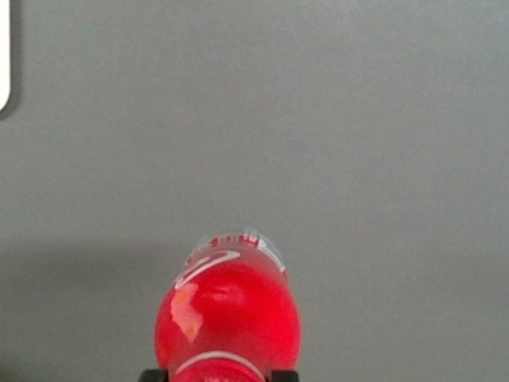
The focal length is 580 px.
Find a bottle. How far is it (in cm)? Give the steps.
Position in the image: (227, 324)
Opposite edges: (158, 363), (295, 363)
Apparent span = 295 - 158 = 137 px
Physical span ≈ 4.2 cm
Distance = focal length * physical span / apparent span = 580 * 4.2 / 137 = 17.8 cm
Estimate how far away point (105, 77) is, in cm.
59.4
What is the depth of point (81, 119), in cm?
60.2
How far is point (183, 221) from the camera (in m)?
0.63
